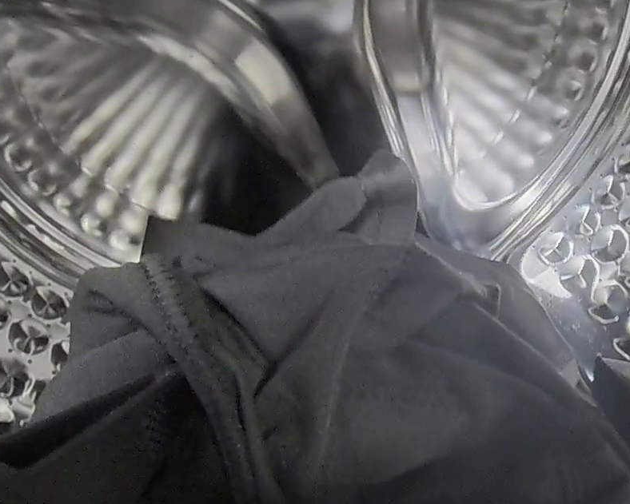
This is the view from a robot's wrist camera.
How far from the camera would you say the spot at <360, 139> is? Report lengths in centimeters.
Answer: 21.7 cm
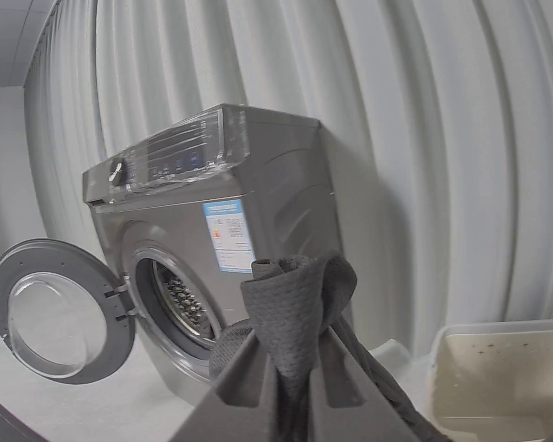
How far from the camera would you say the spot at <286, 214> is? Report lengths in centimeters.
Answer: 41.6 cm
